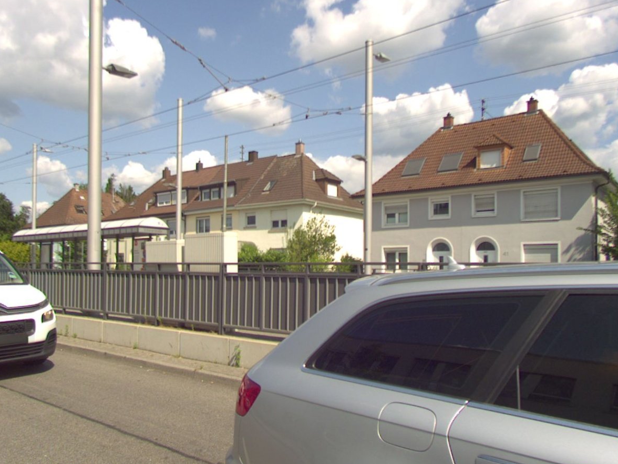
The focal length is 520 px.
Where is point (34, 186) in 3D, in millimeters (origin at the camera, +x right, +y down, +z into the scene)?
(-17358, -2823, 31735)

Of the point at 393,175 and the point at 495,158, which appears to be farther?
the point at 393,175

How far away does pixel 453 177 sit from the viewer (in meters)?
32.8

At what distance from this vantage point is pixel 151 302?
7.89 m

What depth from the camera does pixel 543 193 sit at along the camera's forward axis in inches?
1166

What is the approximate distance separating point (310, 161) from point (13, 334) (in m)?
39.5

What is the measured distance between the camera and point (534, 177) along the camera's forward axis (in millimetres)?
29283

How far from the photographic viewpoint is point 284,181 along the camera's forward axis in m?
42.3

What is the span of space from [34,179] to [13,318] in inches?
1153

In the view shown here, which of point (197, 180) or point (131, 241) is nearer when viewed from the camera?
point (131, 241)

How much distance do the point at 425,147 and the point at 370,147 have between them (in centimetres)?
1995

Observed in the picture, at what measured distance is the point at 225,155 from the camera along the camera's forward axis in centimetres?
3734

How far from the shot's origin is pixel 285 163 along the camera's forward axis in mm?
44639

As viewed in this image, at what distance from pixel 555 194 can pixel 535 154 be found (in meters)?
2.91

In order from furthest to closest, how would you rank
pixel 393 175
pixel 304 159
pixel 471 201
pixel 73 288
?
pixel 304 159, pixel 393 175, pixel 471 201, pixel 73 288

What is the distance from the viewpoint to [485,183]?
3060cm

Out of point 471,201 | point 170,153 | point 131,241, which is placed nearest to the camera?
point 170,153

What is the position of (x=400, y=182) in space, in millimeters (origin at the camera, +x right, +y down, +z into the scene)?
(5806, -3107, 35029)

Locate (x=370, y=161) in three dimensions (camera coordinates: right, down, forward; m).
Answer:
(2.02, -2.28, 18.10)

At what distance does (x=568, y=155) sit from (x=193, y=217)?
28446 millimetres

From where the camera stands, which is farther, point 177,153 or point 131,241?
point 131,241

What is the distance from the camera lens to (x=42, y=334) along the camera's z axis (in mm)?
6494

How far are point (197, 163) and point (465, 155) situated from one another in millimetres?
27435
